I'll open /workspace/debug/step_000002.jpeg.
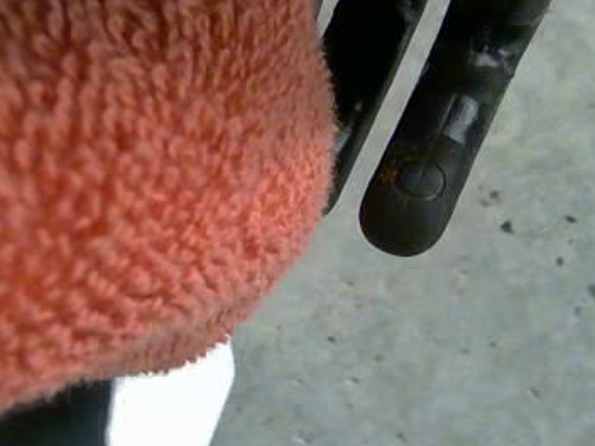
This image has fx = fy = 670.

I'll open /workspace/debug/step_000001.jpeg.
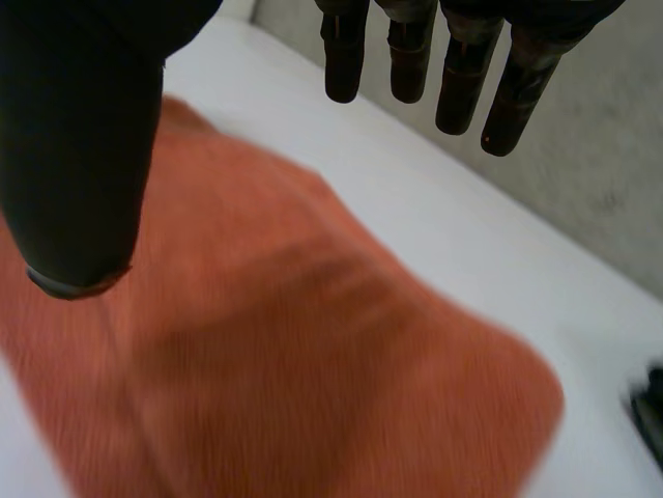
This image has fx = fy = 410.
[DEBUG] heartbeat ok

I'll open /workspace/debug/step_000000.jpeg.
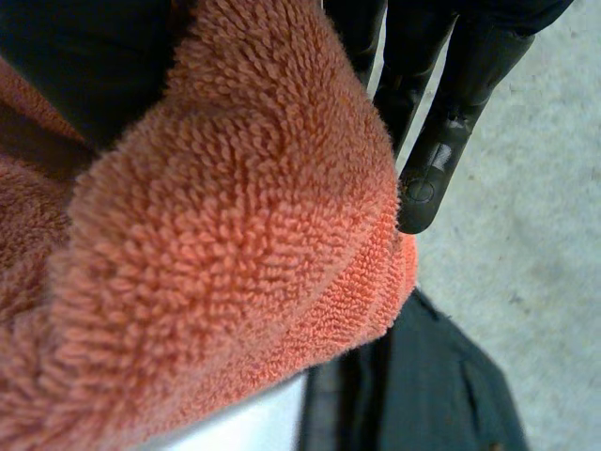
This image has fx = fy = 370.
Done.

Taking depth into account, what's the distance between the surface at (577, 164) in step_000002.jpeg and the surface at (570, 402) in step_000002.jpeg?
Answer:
~6.5 inches
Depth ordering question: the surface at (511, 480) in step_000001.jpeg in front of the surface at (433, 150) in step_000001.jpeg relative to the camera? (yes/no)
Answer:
yes
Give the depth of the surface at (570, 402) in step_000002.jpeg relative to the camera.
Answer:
~19.3 inches
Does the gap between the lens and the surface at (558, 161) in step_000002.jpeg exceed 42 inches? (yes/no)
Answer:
no
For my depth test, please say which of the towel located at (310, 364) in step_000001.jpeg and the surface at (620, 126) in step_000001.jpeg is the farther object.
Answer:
the surface at (620, 126) in step_000001.jpeg
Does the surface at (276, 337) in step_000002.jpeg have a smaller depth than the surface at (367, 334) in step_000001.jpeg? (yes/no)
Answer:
no
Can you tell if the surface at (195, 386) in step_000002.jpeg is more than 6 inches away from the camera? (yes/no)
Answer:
yes
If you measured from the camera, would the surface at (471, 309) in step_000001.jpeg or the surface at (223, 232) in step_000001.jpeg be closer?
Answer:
the surface at (223, 232) in step_000001.jpeg
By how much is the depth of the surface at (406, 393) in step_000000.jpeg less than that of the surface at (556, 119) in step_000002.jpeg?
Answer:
11.0 inches
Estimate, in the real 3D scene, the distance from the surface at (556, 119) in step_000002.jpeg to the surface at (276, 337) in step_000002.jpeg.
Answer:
~9.5 inches
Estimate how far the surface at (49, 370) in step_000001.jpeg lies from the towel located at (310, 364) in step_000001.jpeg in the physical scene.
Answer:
~4.6 inches
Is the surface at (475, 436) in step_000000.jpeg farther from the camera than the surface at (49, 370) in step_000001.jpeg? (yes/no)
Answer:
yes
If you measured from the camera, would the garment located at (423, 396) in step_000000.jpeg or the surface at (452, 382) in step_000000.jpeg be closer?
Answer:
the garment located at (423, 396) in step_000000.jpeg
